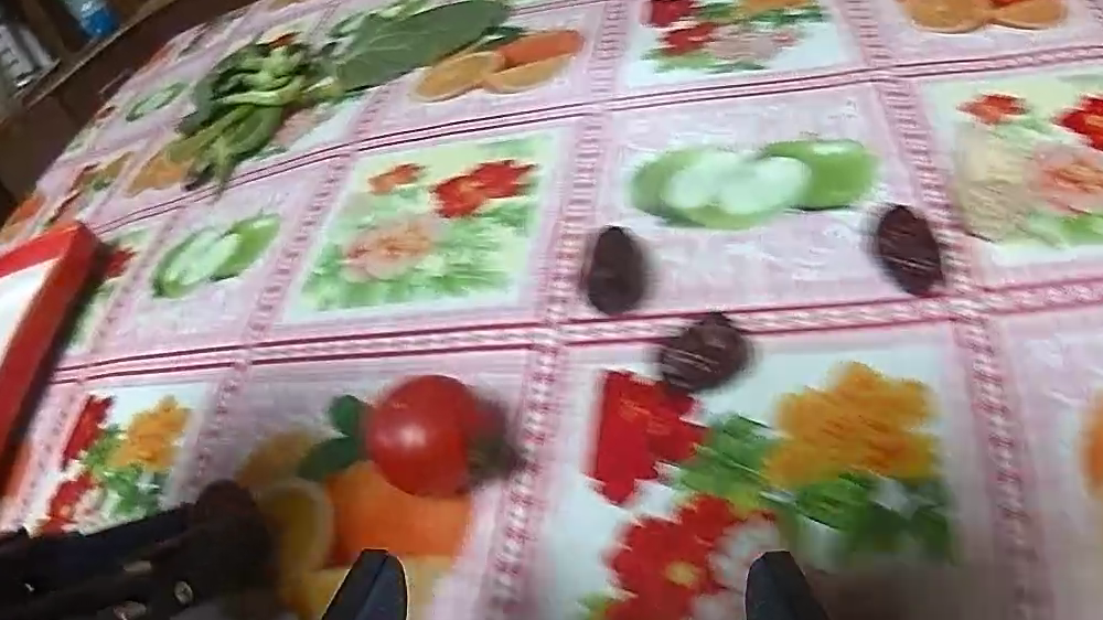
Seen from the reverse side of a transparent slide of this photo, which side of the green fruit at pixel (839, 167) is the small red tomato at pixel (436, 435) on: right or left? -> right
To centre the green fruit at pixel (839, 167) by trimming the frame, which side should I trim, right or left? -> left
